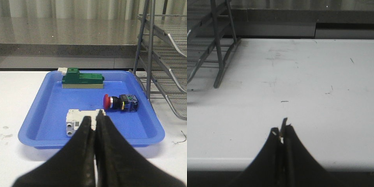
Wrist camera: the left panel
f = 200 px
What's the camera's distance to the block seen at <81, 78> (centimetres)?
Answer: About 55.2 centimetres
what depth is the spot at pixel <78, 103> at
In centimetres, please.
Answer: About 48.9 centimetres
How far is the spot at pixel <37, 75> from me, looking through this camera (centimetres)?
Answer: About 64.9 centimetres
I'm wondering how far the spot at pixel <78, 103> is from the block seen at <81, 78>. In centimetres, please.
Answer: About 9.3 centimetres
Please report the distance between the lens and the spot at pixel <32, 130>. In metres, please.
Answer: About 0.377 metres
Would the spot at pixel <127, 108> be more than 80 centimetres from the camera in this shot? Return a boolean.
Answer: False
